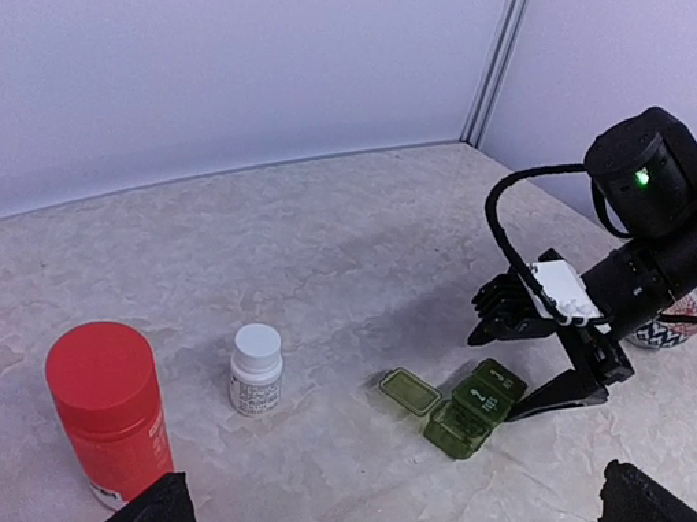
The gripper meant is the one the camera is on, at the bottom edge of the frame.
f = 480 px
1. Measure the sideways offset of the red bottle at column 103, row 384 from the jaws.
4.8 in to the left
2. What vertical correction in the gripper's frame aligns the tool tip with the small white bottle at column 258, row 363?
3.5 in down
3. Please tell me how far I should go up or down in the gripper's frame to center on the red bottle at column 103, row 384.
1.4 in down
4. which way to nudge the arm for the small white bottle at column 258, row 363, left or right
left
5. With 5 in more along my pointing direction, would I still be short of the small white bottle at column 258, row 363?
yes
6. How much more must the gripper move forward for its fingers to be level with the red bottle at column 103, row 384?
approx. 2.8 in
